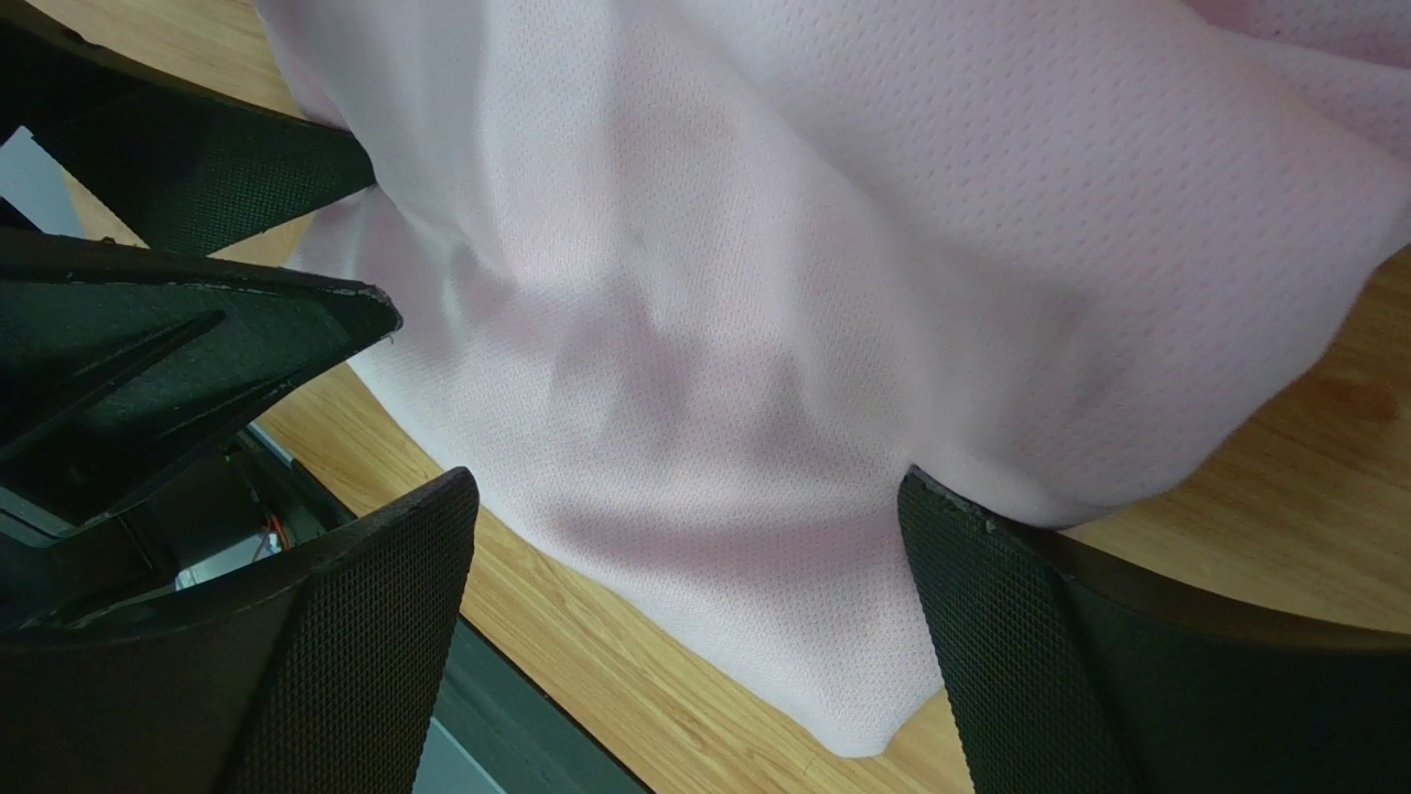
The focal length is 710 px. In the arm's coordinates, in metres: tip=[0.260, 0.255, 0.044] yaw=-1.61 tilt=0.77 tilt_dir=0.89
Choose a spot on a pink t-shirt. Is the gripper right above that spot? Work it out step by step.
Pink t-shirt: at (796, 246)
Going straight down, the gripper lands at: (735, 447)
Gap right in the picture: about 0.009 m
Gap up in the picture: about 0.046 m
Picture right, in the arm's axes = (cos(yaw), sin(yaw)) = (cos(-1.61), sin(-1.61)) = (-0.039, -0.999)
Picture up, in the arm's axes = (-sin(yaw), cos(yaw)) = (0.999, -0.039)
Move = gap right * picture right + gap up * picture up = 0.009 * (-0.039, -0.999) + 0.046 * (0.999, -0.039) = (0.046, -0.011) m
New position = tip + move = (0.260, 0.255) + (0.046, -0.011) = (0.306, 0.244) m
Distance to move = sqrt(0.046^2 + (-0.011)^2) = 0.047 m
Lined up (within 0.02 m)? 0.047 >= 0.02, so no
